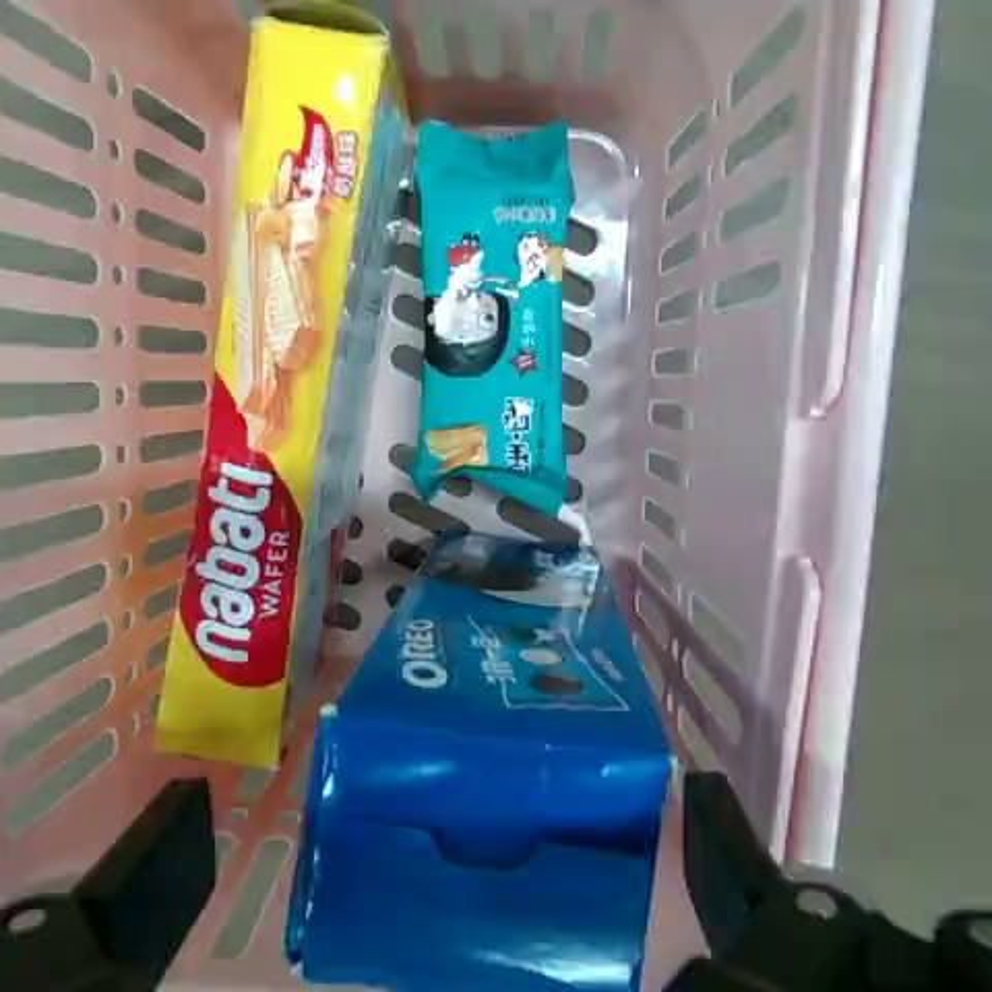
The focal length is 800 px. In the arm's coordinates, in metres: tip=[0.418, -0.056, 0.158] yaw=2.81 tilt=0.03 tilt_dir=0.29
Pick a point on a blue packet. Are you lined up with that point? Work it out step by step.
Blue packet: at (486, 794)
Going straight down, the gripper lands at: (455, 779)
Offset right in the image: about 0.008 m
Offset up in the image: about 0.008 m
Image right, in the arm's axes = (cos(yaw), sin(yaw)) = (cos(2.81), sin(2.81)) = (-0.946, 0.326)
Image up, in the arm's axes = (-sin(yaw), cos(yaw)) = (-0.326, -0.946)
Move = offset right * image right + offset up * image up = 0.008 * (-0.946, 0.326) + 0.008 * (-0.326, -0.946) = (-0.010, -0.005) m
Target = tip + move = (0.418, -0.056) + (-0.010, -0.005) = (0.408, -0.061) m
Length of the move = sqrt((-0.010)^2 + (-0.005)^2) = 0.011 m
Lined up (within 0.02 m)? 0.011 < 0.02, so yes
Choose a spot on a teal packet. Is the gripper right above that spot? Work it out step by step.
Teal packet: at (490, 308)
Going straight down, the gripper lands at: (455, 779)
Offset right in the image: about 0.004 m
Offset up in the image: about 0.102 m
Image right, in the arm's axes = (cos(yaw), sin(yaw)) = (cos(2.81), sin(2.81)) = (-0.946, 0.326)
Image up, in the arm's axes = (-sin(yaw), cos(yaw)) = (-0.326, -0.946)
Move = offset right * image right + offset up * image up = 0.004 * (-0.946, 0.326) + 0.102 * (-0.326, -0.946) = (-0.037, -0.095) m
Target = tip + move = (0.418, -0.056) + (-0.037, -0.095) = (0.381, -0.151) m
Length of the move = sqrt((-0.037)^2 + (-0.095)^2) = 0.102 m
Lined up (within 0.02 m)? 0.102 >= 0.02, so no
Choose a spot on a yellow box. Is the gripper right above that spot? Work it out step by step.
Yellow box: at (273, 375)
Going straight down, the gripper lands at: (455, 779)
Offset right in the image: about -0.049 m
Offset up in the image: about 0.080 m
Image right, in the arm's axes = (cos(yaw), sin(yaw)) = (cos(2.81), sin(2.81)) = (-0.946, 0.326)
Image up, in the arm's axes = (-sin(yaw), cos(yaw)) = (-0.326, -0.946)
Move = offset right * image right + offset up * image up = -0.049 * (-0.946, 0.326) + 0.080 * (-0.326, -0.946) = (0.020, -0.092) m
Target = tip + move = (0.418, -0.056) + (0.020, -0.092) = (0.438, -0.148) m
Length of the move = sqrt(0.020^2 + (-0.092)^2) = 0.094 m
Lined up (within 0.02 m)? 0.094 >= 0.02, so no
